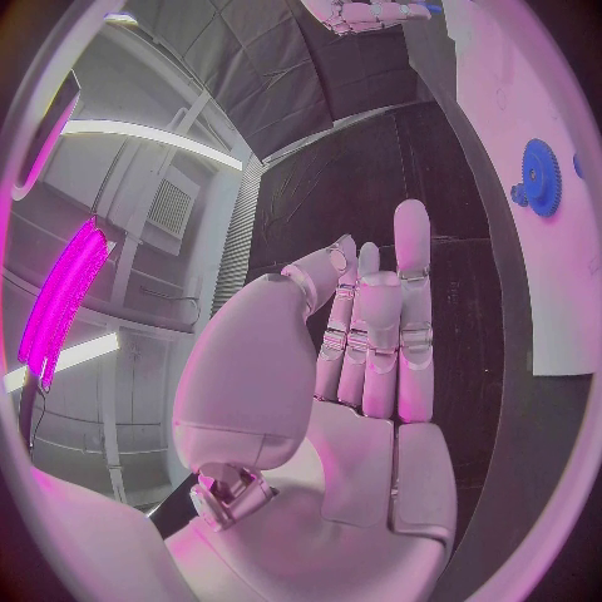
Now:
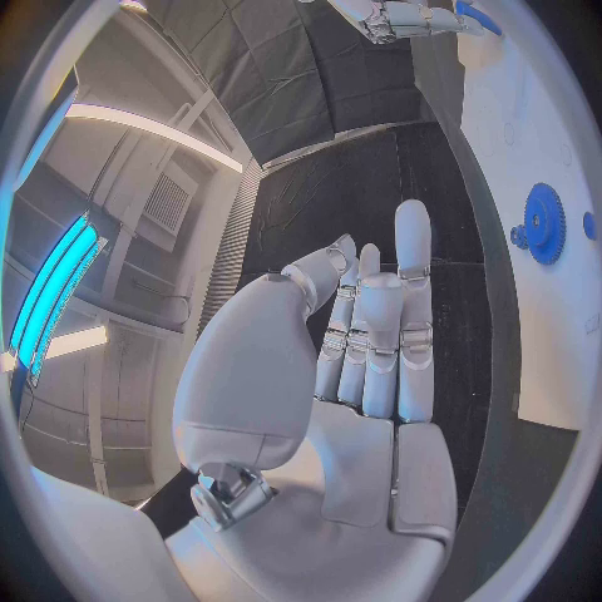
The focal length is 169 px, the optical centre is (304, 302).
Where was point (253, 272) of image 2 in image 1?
[260, 267]
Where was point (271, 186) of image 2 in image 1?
[272, 180]
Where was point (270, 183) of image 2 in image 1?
[271, 178]
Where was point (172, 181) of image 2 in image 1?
[174, 185]
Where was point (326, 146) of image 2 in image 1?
[325, 134]
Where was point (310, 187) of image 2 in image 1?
[312, 177]
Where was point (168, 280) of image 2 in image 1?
[176, 283]
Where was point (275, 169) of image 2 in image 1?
[275, 163]
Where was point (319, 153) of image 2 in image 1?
[318, 143]
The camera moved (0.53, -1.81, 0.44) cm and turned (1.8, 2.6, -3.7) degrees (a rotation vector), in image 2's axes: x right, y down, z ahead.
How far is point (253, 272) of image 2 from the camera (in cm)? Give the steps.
Match in image 1: (260, 267)
Lens distortion: too large to triangulate
Depth: about 105.7 cm
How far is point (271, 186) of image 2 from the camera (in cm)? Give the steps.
Match in image 1: (272, 180)
Lens distortion: too large to triangulate
Depth: about 124.2 cm
